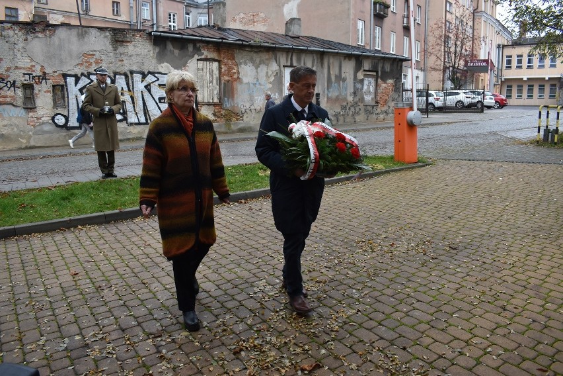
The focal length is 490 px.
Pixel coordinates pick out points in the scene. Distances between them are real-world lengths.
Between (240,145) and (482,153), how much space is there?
7.86 m

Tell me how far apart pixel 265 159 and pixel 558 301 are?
2903 millimetres

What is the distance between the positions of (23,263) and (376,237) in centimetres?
427

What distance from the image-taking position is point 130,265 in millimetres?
5434

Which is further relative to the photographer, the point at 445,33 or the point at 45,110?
the point at 445,33

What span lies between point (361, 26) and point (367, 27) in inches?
36.7

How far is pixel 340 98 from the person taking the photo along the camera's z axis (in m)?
26.7

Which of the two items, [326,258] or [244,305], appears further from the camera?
[326,258]

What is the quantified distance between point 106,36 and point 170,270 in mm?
15034

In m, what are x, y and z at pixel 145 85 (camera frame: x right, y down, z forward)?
(-5.31, -3.99, 19.02)

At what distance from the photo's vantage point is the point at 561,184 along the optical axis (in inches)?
369

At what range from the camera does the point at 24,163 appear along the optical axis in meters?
13.1

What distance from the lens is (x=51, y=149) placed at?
16.7 m

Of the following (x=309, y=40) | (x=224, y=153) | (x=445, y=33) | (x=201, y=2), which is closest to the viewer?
(x=224, y=153)

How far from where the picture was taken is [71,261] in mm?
5578

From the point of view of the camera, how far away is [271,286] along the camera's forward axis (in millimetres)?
4828

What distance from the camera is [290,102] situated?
4242 mm

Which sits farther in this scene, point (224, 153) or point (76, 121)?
point (76, 121)

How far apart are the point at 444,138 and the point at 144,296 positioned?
16009 millimetres

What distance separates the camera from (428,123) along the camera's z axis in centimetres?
2658

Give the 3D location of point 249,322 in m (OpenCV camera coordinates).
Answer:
(-0.27, 1.12, 4.07)

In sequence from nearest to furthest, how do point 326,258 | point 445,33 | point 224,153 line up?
1. point 326,258
2. point 224,153
3. point 445,33

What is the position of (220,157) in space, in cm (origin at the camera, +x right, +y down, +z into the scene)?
(-53, -26, 419)
